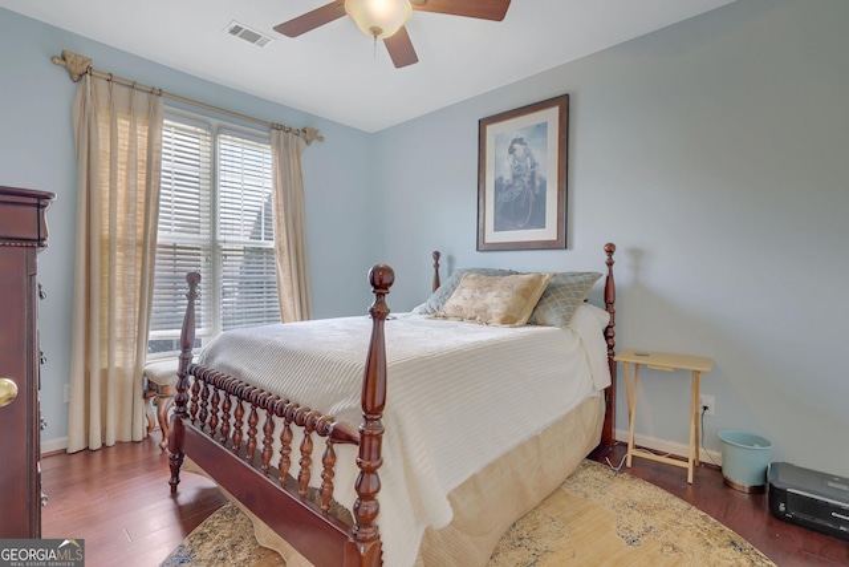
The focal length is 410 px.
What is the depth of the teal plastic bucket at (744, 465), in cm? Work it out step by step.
Edges: (745, 432), (745, 492)
True size ≈ 31.0 cm
Size in the image = 492 − 432 = 60 px
Distance = focal length × true size ÷ size in the image = 410 × 31.0 ÷ 60 = 211.8 cm
